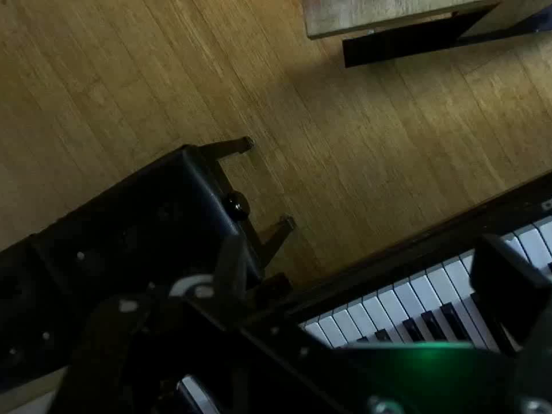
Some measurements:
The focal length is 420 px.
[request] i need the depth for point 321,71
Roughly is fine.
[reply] 123 cm
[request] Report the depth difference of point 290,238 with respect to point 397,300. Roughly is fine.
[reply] 82 cm
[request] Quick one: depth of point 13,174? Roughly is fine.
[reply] 153 cm
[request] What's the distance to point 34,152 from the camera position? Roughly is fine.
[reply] 148 cm
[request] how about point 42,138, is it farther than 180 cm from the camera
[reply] no
